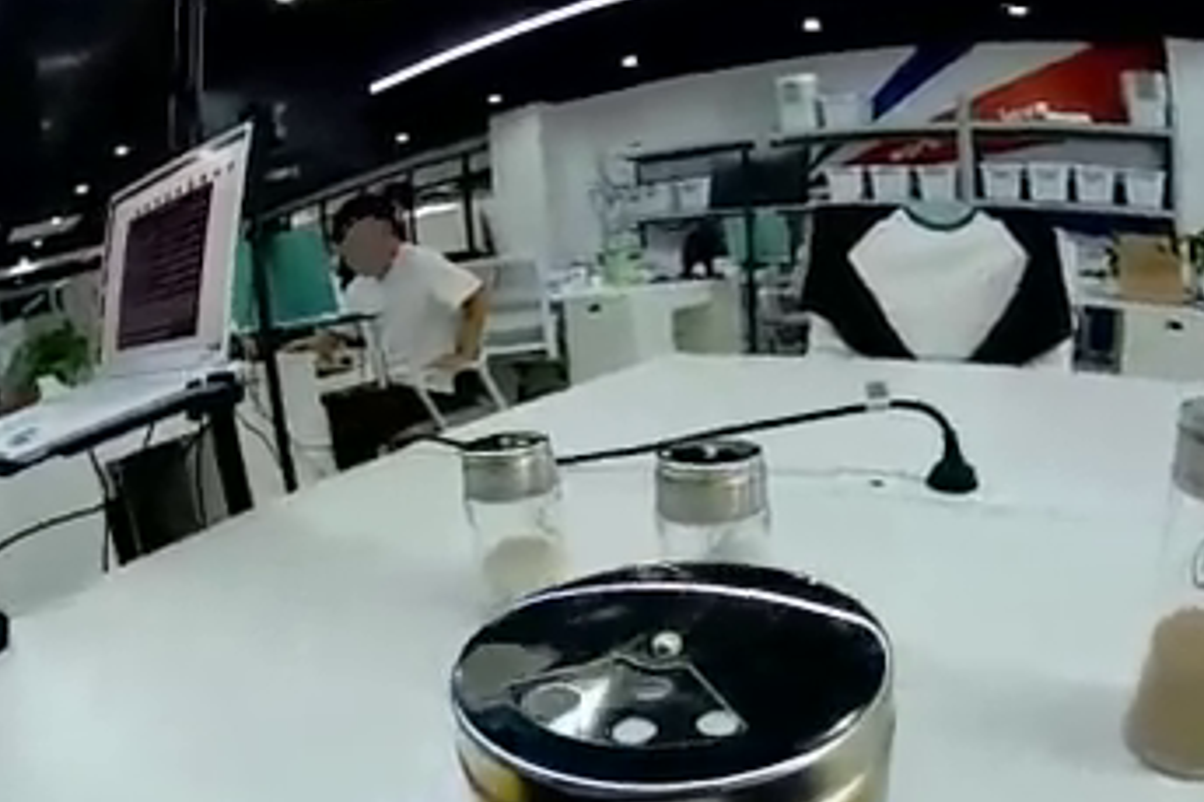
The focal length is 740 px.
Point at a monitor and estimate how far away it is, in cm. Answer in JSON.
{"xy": [176, 222], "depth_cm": 60.1}
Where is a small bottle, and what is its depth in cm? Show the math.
Position in the image: (712, 485)
Edges: (656, 500), (764, 500)
Size in the image = 764 - 656 = 108 px
True size: about 4.2 cm
Distance from the camera = focal length * true size / size in the image = 740 * 4.2 / 108 = 28.8 cm
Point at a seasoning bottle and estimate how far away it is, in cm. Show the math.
Position in the image: (509, 478)
Edges: (469, 521), (559, 513)
Size in the image = sqrt((559 - 469)^2 + (521 - 513)^2) = 90 px
True size: about 4.2 cm
Distance from the camera = focal length * true size / size in the image = 740 * 4.2 / 90 = 34.5 cm
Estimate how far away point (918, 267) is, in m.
1.190
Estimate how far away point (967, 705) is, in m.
0.262
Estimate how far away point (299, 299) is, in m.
1.655
